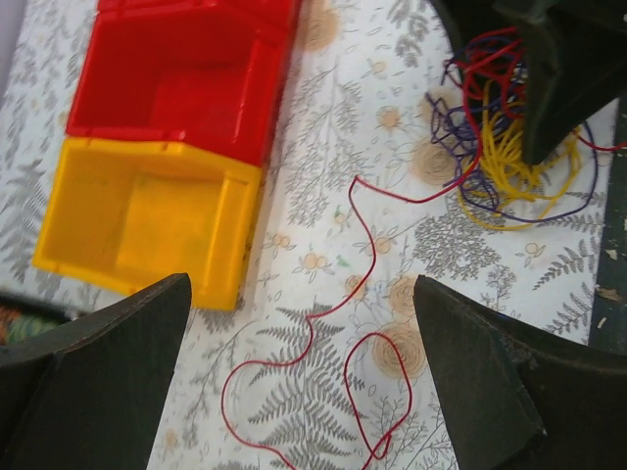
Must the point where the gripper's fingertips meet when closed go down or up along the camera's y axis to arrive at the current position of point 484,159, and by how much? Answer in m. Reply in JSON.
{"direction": "up", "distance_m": 0.068}

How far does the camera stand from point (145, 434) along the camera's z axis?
11.0cm

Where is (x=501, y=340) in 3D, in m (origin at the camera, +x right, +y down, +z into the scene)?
(0.044, 0.023, 0.086)

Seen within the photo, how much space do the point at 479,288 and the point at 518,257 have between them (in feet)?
0.110

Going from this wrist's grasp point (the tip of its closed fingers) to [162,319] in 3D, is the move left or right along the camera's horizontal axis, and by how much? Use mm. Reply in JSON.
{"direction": "left", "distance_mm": 44}

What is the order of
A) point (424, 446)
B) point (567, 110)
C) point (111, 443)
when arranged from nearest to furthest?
point (111, 443) → point (567, 110) → point (424, 446)

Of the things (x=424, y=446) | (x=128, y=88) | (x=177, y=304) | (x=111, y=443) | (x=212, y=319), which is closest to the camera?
(x=111, y=443)

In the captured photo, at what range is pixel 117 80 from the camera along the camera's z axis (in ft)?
1.223

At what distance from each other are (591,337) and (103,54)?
1.499 feet

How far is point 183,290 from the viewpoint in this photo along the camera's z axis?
142 mm

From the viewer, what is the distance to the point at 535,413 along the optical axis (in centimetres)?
7.2

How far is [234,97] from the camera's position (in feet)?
1.223

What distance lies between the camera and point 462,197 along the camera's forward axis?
0.922ft

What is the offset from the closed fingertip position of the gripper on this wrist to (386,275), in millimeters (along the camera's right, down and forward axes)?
(63, 10, 145)

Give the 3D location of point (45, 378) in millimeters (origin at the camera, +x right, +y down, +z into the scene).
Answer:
(-46, 25, 67)

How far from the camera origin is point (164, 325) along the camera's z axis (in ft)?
0.402

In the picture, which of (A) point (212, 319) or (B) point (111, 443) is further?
(A) point (212, 319)

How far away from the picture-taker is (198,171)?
33.1 centimetres

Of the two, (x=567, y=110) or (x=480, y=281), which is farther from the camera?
(x=480, y=281)

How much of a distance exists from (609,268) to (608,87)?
11.9 cm

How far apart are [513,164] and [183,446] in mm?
349

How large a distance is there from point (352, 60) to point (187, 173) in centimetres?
17.8

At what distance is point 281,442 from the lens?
30.6 centimetres

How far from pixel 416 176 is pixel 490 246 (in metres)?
0.074

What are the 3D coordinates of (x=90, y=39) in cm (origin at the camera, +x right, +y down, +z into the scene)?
(-19.9, -18.4, 35.1)

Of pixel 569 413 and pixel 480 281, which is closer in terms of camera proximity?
pixel 569 413

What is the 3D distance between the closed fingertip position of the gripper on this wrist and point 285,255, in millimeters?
180
